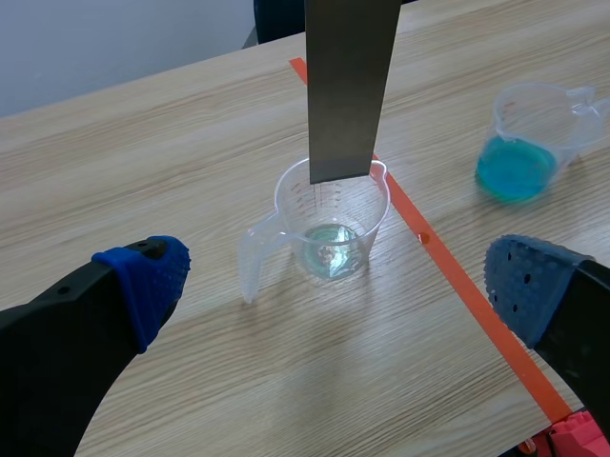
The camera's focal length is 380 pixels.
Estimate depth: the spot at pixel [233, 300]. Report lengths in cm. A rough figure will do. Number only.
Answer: 35
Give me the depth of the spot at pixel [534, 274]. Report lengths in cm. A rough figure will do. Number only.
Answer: 9
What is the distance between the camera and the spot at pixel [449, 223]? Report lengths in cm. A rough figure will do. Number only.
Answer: 39
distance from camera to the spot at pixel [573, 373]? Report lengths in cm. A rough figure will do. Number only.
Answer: 8
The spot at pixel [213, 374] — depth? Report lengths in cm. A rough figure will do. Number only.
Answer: 32
